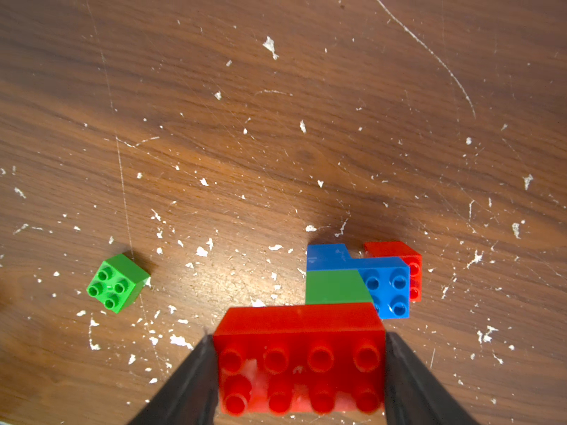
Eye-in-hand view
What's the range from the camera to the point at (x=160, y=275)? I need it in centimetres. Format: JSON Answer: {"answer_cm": 21.9}
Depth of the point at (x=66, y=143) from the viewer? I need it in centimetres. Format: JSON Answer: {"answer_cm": 21.2}
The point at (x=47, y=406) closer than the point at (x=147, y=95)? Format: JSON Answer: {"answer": false}
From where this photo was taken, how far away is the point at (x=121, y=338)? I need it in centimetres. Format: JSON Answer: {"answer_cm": 23.1}
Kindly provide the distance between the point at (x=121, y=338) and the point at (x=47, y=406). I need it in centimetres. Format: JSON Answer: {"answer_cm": 11.2}
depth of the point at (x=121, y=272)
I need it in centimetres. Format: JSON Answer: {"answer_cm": 20.1}
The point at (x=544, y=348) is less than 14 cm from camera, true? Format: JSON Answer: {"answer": false}
